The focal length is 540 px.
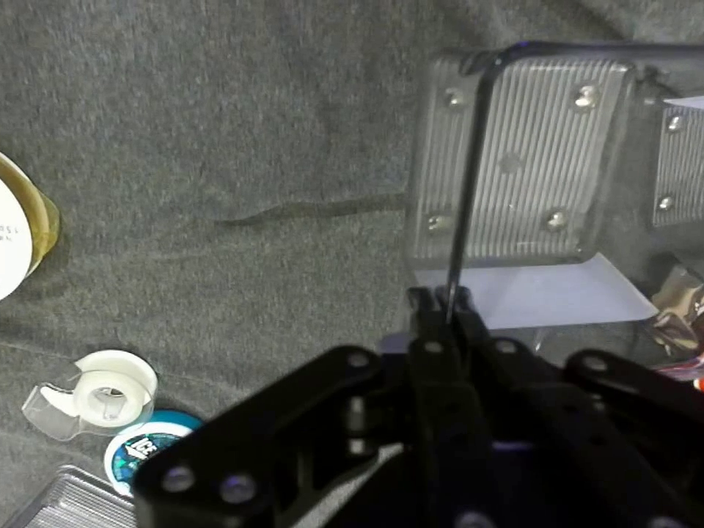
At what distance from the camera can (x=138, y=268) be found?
0.34 m

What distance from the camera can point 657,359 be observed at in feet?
1.06

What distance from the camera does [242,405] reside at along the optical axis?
0.10 meters

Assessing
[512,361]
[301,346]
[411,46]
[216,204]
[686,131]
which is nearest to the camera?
[512,361]

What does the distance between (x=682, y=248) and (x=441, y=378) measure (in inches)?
8.99

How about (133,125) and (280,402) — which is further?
(133,125)

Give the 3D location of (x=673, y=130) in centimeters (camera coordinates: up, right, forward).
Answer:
(5.8, 14.0, 23.7)

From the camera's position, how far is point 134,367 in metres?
0.37

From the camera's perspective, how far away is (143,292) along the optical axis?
1.134ft

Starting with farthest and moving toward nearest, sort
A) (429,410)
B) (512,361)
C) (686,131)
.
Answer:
(686,131)
(512,361)
(429,410)

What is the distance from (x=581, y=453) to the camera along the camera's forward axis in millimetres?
85

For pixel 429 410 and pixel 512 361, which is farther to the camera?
pixel 512 361

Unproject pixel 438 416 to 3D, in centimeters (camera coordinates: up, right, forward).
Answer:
(-2.7, 1.5, 9.4)

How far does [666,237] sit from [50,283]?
0.35m

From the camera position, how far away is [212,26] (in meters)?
0.28

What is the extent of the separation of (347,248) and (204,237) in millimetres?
90

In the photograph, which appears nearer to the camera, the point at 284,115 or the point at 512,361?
the point at 512,361

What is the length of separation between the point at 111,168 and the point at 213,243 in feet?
0.23

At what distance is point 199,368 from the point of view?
1.237 ft

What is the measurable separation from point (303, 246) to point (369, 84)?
0.11 meters

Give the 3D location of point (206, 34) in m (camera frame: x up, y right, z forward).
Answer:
(0.120, -0.076, 0.281)

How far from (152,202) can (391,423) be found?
24.4 centimetres

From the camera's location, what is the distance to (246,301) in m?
0.36
